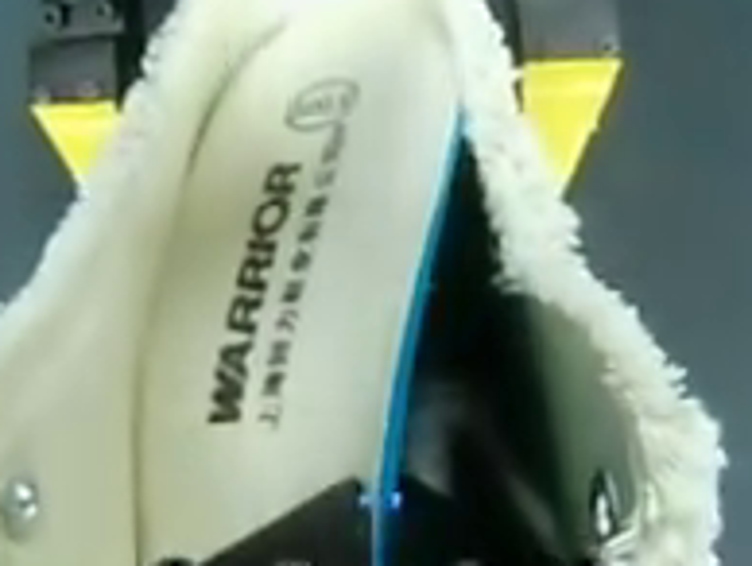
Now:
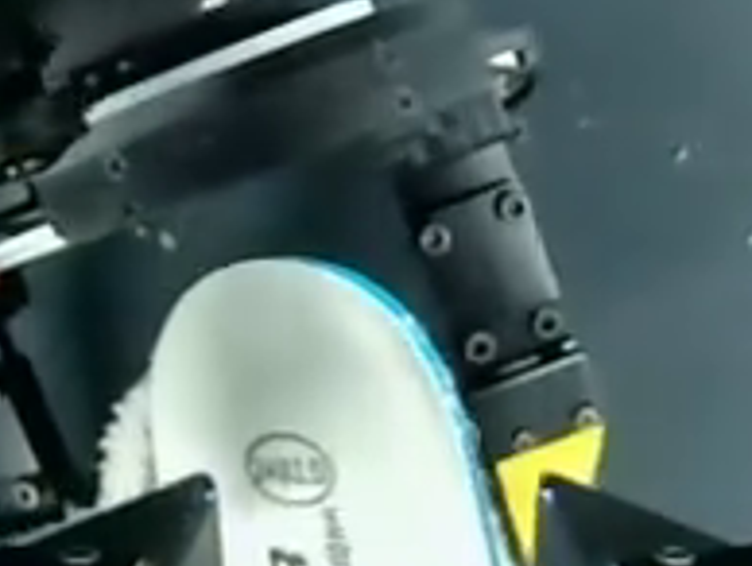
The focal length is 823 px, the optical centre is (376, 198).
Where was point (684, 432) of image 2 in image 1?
[688, 175]
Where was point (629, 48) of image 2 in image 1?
out of view
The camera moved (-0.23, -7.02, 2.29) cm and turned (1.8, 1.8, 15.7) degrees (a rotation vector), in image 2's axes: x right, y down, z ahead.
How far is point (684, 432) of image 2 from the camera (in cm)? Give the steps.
In image 1: (688, 175)
Lens distortion: too large to triangulate
Depth ~ 16.7 cm
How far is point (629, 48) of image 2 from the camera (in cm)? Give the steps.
In image 1: out of view, so can't triangulate
Depth ~ 19.4 cm
